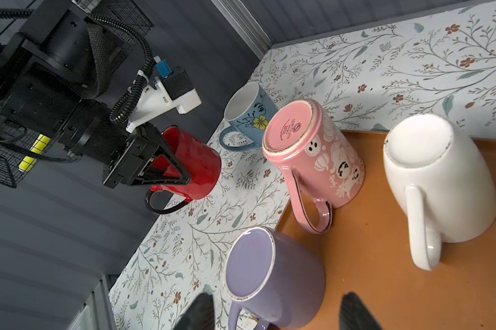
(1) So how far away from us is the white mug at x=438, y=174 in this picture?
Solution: 207 mm
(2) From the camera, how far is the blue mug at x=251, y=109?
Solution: 441 mm
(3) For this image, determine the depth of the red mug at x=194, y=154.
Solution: 397 mm
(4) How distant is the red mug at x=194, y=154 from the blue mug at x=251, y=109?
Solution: 111 mm
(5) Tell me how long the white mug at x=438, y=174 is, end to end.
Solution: 116 mm
